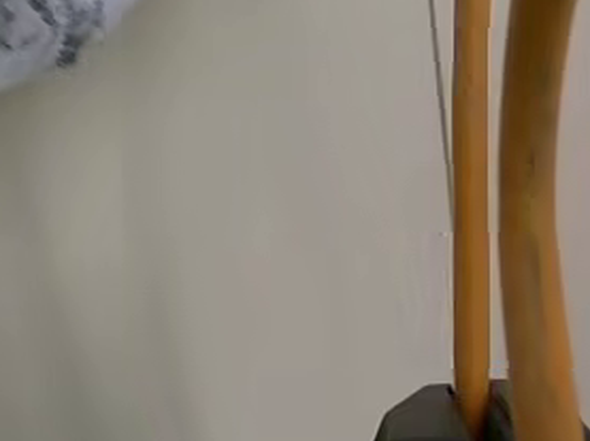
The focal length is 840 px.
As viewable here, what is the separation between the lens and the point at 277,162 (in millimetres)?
234

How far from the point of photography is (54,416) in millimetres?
186

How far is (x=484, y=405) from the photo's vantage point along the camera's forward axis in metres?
0.082

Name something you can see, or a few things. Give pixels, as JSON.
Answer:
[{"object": "wire hanger", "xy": [533, 141]}]

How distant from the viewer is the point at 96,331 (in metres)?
0.194

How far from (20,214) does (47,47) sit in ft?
0.143

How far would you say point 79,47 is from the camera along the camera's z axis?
16.0 cm

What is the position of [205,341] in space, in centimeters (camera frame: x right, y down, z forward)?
(-2.2, 3.1, 21.5)

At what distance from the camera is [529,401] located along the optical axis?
2.27 inches

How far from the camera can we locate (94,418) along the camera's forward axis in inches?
7.58

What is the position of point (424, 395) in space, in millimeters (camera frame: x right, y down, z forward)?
(14, 19, 87)

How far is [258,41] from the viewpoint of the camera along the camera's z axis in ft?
0.758
